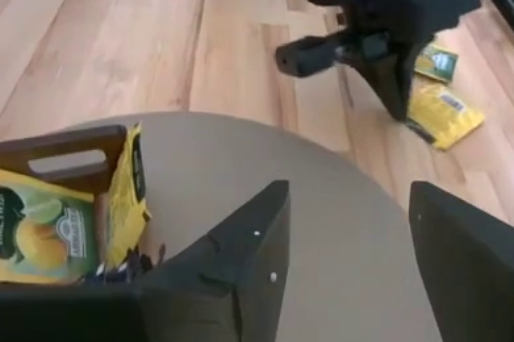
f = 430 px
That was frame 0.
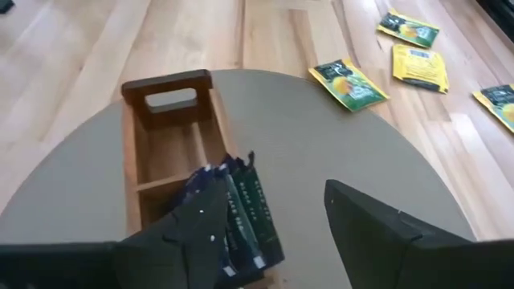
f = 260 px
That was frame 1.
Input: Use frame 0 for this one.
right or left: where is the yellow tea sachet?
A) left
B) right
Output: A
